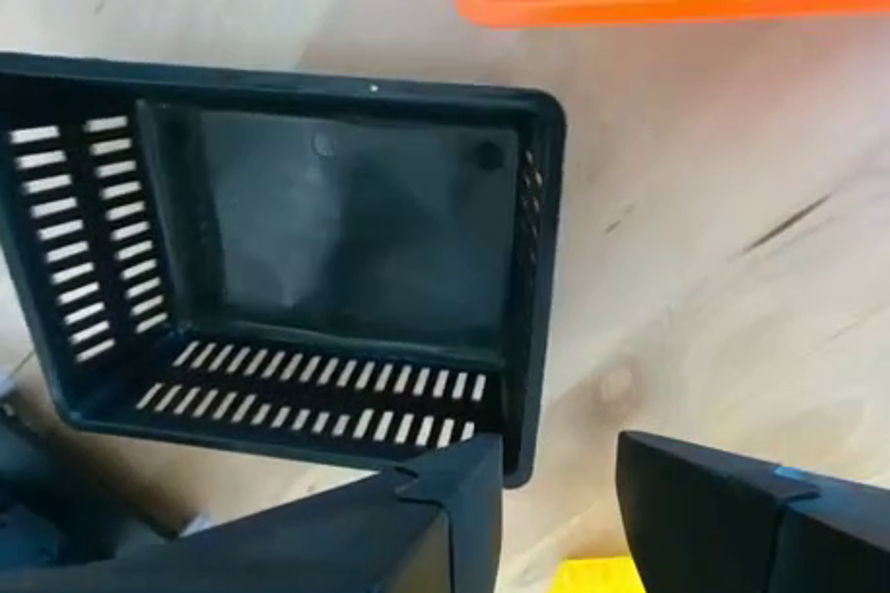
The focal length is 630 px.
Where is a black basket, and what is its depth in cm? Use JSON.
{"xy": [276, 230], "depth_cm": 22.3}
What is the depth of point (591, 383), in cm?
23.5
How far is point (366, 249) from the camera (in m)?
0.22
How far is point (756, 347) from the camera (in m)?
0.22
